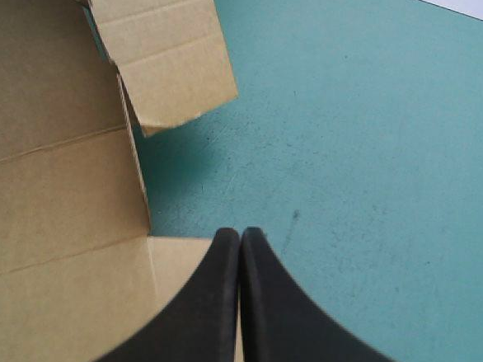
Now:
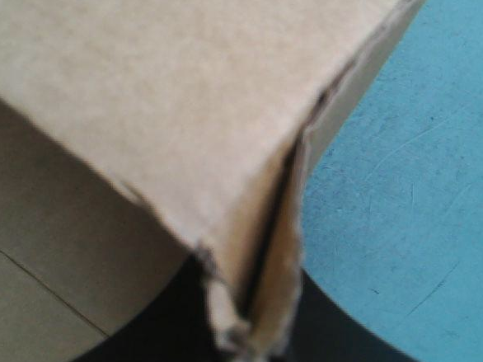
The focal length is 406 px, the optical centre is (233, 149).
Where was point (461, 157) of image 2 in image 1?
[221, 156]
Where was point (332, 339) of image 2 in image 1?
on the gripper
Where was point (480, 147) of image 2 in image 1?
[231, 146]
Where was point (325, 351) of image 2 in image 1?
on the gripper
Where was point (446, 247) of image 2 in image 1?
[221, 212]
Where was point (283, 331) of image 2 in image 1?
on the gripper
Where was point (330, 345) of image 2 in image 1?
on the gripper
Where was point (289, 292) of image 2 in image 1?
on the gripper
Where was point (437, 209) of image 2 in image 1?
[212, 191]
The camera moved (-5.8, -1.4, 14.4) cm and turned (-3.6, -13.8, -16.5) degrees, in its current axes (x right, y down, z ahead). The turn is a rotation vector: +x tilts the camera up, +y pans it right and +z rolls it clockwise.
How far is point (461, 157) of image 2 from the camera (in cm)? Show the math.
Match in image 1: (221, 156)
Lens distortion: small
With the camera's turn undone = (221, 156) rotated by (3.6, 13.8, 16.5) degrees = (321, 141)
Disparity in x = 321 - 461 = -140 px
Pixels from centre = 321 - 233 = 88 px
Depth = (focal length * move right - pixels from centre * move ahead) / disparity = (406 * (-5.8) - 88 * 14.4) / (-140) = (-2354.8 - 1267.2) / (-140) = -3622 / (-140) = 25.9 cm
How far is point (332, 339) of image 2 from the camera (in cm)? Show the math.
Match in image 1: it moves with the camera, so can't triangulate
Estimated depth ≈ 6.7 cm
